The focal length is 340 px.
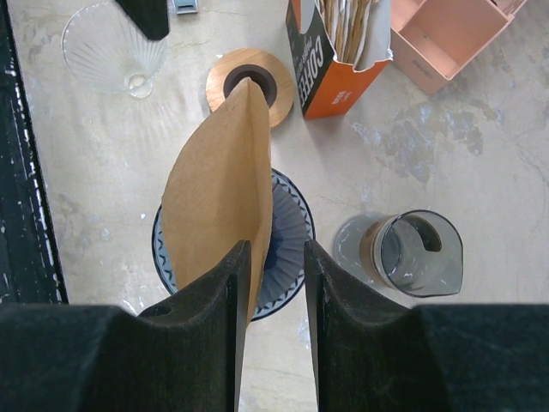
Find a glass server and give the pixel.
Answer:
[416, 252]

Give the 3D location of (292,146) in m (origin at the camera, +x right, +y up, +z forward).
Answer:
(0.014, 0.077, 0.406)

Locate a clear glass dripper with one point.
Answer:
[112, 56]

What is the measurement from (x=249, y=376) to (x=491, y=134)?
426mm

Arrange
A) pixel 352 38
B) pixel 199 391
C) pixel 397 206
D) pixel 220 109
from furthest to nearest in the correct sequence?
1. pixel 397 206
2. pixel 352 38
3. pixel 220 109
4. pixel 199 391

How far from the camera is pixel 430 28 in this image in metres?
0.424

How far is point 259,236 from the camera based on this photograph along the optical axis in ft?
0.481

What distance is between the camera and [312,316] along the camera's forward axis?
0.357 ft

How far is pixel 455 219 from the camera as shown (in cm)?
41.8

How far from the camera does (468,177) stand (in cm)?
42.5

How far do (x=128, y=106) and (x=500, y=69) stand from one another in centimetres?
48.0

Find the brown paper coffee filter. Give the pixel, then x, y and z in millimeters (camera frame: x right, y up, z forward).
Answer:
[219, 197], at (-26, 5, 144)

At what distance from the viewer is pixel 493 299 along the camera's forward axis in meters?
0.413

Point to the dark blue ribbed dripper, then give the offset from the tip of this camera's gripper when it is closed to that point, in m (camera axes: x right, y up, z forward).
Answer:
(291, 233), offset (0.008, 0.002, 0.052)

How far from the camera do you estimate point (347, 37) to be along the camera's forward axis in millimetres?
315

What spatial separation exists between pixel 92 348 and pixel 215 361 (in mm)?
40

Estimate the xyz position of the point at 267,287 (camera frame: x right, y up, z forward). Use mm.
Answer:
(-8, -45, 198)

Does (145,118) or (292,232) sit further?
(145,118)

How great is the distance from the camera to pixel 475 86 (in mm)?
438

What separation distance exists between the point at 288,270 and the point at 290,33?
0.323m

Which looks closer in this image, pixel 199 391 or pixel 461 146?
pixel 199 391

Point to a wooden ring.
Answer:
[279, 75]
